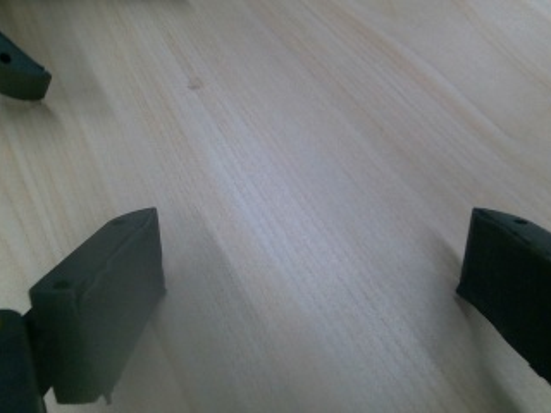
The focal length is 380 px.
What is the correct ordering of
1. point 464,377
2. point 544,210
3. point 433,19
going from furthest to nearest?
point 433,19 > point 544,210 > point 464,377

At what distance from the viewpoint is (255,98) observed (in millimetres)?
135

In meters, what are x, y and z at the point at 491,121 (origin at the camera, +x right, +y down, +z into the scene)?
(0.075, -0.029, 0.128)

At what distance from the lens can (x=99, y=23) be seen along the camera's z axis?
0.158 metres

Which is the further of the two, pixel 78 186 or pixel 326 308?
pixel 78 186

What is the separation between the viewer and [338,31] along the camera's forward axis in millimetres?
151

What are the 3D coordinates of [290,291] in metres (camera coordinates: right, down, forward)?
(0.004, 0.023, 0.102)

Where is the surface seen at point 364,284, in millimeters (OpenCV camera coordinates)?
(24, 21, 102)

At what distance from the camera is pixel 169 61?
0.146 meters

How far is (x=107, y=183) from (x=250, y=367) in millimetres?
72

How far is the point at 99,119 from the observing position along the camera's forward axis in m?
0.133

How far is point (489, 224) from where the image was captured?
7.8cm

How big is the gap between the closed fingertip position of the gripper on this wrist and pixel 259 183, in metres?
0.021

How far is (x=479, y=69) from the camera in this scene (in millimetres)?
140

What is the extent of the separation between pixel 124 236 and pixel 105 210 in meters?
0.047

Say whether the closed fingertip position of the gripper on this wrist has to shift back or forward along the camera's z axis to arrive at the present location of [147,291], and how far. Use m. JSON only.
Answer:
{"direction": "back", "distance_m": 0.032}

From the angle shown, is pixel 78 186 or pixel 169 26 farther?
pixel 169 26

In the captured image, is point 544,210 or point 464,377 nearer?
point 464,377

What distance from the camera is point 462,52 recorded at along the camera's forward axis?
14.4 centimetres

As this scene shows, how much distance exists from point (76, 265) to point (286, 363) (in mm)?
55

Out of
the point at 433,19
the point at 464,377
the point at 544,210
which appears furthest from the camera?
the point at 433,19

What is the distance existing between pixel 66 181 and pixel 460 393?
128 millimetres

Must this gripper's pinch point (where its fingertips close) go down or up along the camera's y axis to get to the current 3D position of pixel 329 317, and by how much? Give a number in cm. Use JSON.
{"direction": "down", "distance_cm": 2.3}

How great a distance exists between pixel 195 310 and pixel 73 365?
41 mm

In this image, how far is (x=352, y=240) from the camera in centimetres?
10.8

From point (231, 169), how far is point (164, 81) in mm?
49

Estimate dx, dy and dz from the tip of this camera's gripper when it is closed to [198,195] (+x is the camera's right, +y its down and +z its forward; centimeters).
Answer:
(-3.4, -1.0, 0.5)
